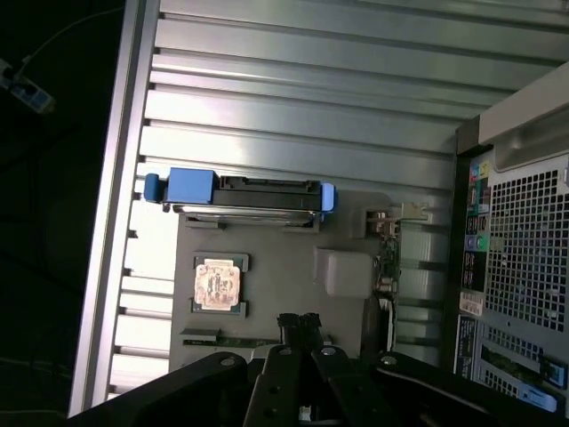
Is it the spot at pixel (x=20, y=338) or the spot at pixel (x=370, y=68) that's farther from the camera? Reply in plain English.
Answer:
That would be the spot at pixel (x=20, y=338).
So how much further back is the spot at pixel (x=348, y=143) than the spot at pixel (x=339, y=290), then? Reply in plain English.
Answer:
I'd say 155 mm.
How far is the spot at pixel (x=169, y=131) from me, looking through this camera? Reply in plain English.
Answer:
Maybe 369 mm.
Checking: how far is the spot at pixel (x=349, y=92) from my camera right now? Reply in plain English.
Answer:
It's 378 mm away.
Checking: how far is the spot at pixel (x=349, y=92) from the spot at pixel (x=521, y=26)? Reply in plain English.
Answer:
About 207 mm, straight-line.
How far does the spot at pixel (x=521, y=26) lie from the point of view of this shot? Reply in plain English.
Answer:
The depth is 384 mm.
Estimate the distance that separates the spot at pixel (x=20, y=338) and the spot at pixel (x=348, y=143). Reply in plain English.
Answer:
About 1308 mm, straight-line.
